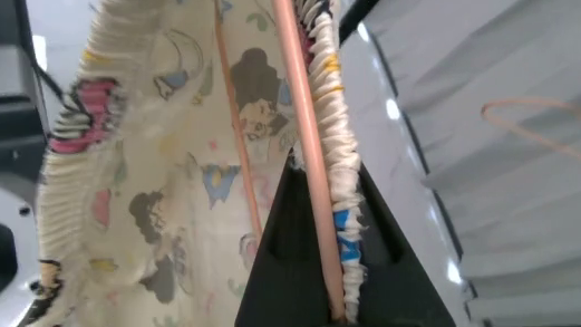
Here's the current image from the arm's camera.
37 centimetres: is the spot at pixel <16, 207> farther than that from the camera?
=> no
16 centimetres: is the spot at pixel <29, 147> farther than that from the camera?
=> yes
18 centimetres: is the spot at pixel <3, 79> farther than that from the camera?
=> yes
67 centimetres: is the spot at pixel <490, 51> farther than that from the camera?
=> yes
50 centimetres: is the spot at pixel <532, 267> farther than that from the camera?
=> yes
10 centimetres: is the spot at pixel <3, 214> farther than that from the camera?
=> yes
